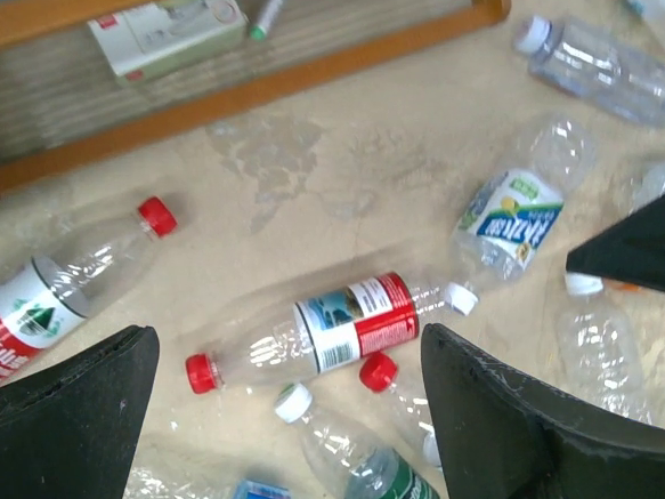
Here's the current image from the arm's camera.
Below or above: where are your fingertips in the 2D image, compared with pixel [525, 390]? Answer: Above.
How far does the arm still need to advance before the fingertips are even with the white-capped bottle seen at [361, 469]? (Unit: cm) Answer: 5.5cm.
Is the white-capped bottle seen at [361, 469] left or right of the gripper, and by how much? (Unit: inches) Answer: 1.9in right.
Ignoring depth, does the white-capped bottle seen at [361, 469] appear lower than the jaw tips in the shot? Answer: Yes.
